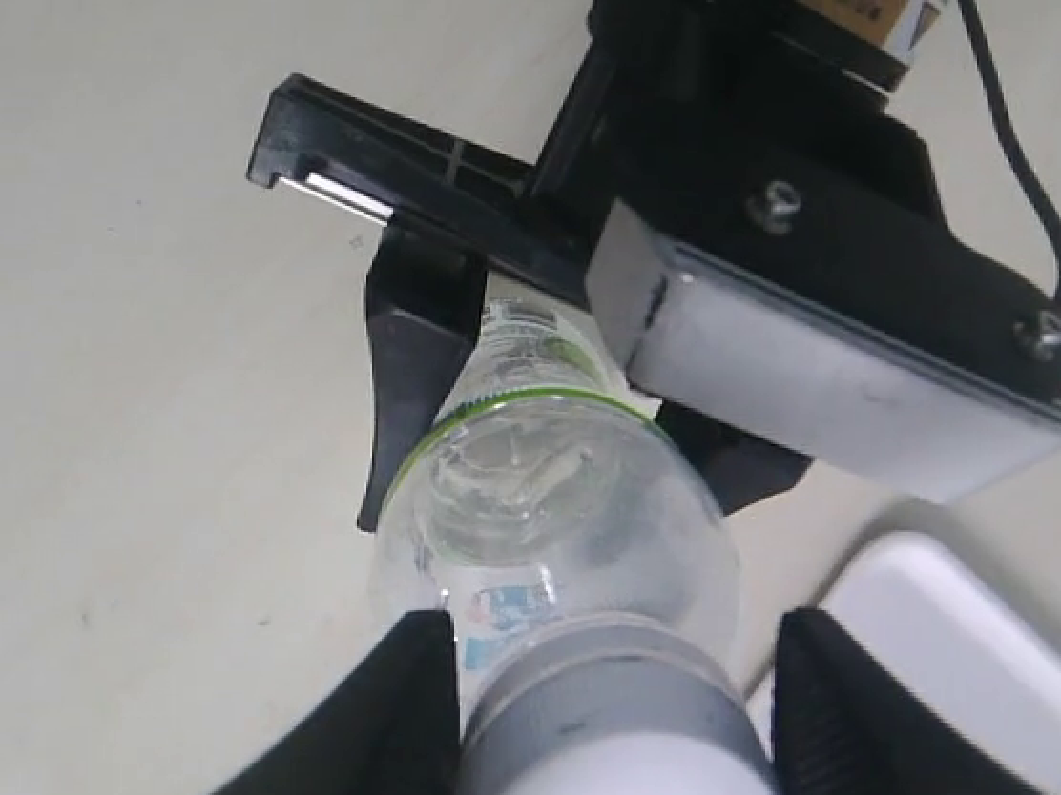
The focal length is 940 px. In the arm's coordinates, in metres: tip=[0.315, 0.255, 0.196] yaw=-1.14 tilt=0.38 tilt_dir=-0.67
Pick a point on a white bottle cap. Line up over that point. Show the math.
White bottle cap: pixel (617, 792)
Where the gripper would land: (532, 575)
Gap right in the image: about -0.014 m (measured parallel to the ground, though from here the point appears right of the landing spot)
Gap up in the image: about 0.008 m (measured parallel to the ground, though from here the point appears below the landing spot)
Image right, in the arm's axes = (cos(yaw), sin(yaw)) = (cos(-1.14), sin(-1.14)) = (0.418, -0.909)
Image up, in the arm's axes = (-sin(yaw), cos(yaw)) = (0.909, 0.418)
Move = gap right * image right + gap up * image up = -0.014 * (0.418, -0.909) + 0.008 * (0.909, 0.418) = (0.001, 0.016) m
New position = tip + move = (0.315, 0.255) + (0.001, 0.016) = (0.316, 0.271) m
Distance to move = sqrt(0.001^2 + 0.016^2) = 0.016 m
Lined up to begin with (within 0.02 m)? 0.016 < 0.02, so yes
